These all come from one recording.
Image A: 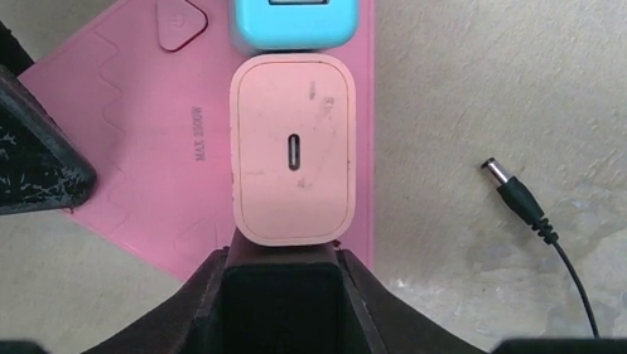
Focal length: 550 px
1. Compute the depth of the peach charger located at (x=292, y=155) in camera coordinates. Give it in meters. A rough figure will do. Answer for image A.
0.12m
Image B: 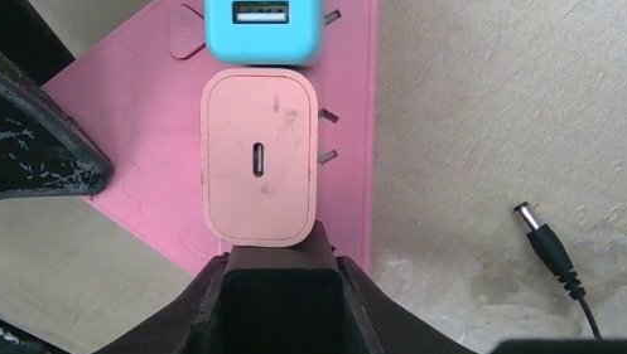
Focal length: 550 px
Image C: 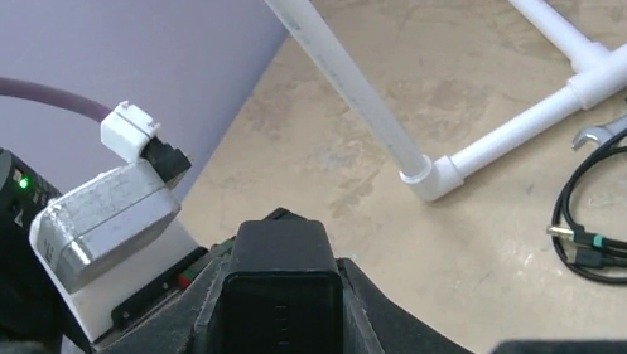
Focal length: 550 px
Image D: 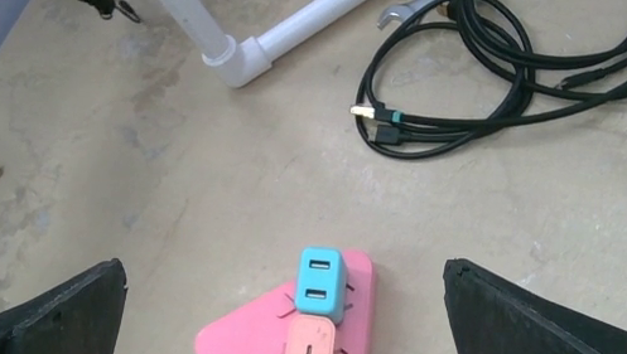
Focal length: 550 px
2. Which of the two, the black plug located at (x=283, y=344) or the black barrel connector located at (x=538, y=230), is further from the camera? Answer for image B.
the black barrel connector
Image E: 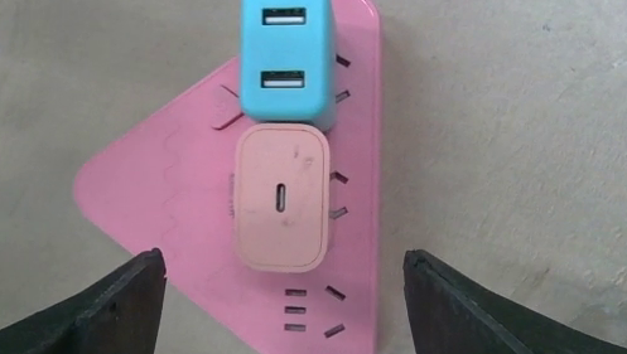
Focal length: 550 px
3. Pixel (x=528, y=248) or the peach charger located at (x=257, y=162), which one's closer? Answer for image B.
the peach charger located at (x=257, y=162)
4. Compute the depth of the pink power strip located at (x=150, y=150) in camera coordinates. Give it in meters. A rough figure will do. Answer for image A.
0.15m
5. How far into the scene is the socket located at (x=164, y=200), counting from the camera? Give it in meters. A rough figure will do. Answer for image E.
0.20m
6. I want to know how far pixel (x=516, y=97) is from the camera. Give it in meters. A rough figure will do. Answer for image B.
0.19m
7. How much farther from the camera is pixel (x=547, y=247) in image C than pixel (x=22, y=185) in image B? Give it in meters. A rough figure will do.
0.32m
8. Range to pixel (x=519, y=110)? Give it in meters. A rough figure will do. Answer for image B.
0.19m
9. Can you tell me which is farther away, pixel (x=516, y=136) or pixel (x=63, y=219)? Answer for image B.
pixel (x=63, y=219)
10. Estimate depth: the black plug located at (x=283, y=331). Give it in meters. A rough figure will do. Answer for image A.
0.12m
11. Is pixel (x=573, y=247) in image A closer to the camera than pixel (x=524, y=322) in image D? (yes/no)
no
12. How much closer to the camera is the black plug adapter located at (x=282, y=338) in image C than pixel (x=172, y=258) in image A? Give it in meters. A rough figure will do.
0.04m
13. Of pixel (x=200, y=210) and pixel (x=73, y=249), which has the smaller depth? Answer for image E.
pixel (x=200, y=210)
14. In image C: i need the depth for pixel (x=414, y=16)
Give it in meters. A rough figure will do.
0.74m
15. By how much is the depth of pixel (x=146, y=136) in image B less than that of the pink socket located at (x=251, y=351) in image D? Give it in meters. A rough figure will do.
0.19m
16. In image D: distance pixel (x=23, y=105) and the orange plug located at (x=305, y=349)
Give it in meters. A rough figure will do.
0.48m
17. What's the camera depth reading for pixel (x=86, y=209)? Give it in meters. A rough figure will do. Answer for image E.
0.20m
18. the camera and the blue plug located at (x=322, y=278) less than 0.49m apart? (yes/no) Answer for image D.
yes
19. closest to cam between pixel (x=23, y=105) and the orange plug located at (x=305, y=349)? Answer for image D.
the orange plug located at (x=305, y=349)
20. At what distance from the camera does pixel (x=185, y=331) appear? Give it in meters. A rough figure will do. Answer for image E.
0.25m
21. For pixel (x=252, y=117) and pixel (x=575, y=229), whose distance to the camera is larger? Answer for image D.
pixel (x=252, y=117)
